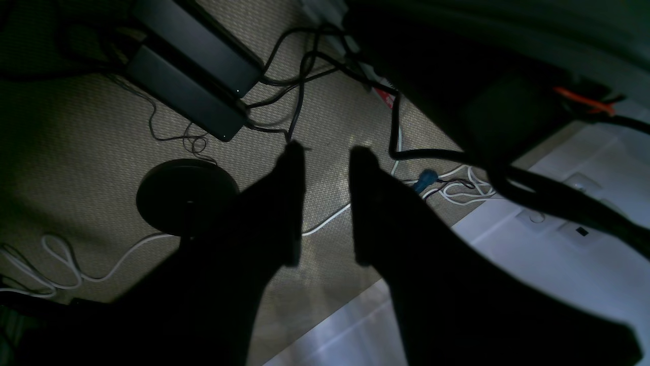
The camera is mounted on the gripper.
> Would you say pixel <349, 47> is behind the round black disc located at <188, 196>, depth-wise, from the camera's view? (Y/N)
N
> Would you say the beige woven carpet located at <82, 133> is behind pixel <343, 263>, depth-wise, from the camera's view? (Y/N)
N
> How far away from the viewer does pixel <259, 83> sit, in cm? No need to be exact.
Looks like 56 cm.
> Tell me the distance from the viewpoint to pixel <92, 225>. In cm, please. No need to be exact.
I'd estimate 63 cm.
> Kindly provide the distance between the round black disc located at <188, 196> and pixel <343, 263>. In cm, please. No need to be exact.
approx 53 cm
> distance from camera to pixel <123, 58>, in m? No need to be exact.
Approximately 0.46 m.
